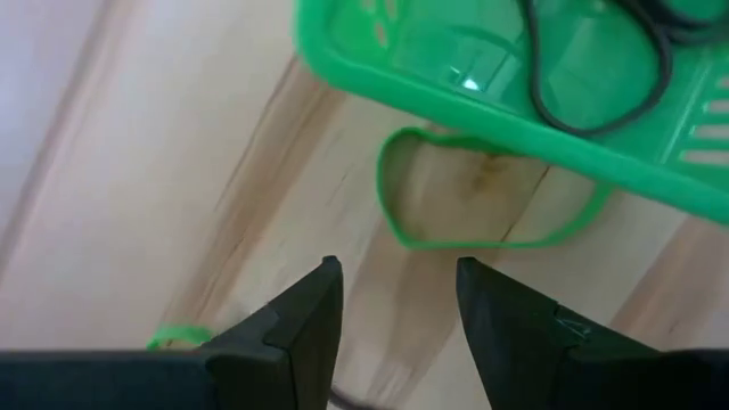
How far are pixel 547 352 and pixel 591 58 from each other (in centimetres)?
8.9

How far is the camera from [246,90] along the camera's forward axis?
0.113 m

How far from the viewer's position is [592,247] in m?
0.120

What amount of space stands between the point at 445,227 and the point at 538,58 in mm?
56

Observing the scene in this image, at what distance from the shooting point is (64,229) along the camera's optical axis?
121 millimetres

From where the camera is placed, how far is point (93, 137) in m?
0.116

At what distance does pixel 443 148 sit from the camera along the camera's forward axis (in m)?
0.114

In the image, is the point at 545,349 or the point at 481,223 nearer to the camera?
the point at 545,349

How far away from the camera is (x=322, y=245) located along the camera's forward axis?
0.397 ft

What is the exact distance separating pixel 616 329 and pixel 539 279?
0.110 feet

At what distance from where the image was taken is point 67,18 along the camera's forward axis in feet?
0.358

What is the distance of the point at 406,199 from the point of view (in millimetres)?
118

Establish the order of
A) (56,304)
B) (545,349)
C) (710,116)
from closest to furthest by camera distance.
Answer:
(545,349)
(710,116)
(56,304)

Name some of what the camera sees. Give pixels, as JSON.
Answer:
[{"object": "green rubber band", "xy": [478, 205]}]

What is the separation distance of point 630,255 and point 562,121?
0.052 meters

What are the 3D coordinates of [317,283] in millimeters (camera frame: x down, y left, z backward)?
(17, 12, -86)

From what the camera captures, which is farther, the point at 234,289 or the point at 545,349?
the point at 234,289

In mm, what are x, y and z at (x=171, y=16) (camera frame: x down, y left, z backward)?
(-57, 59, -109)
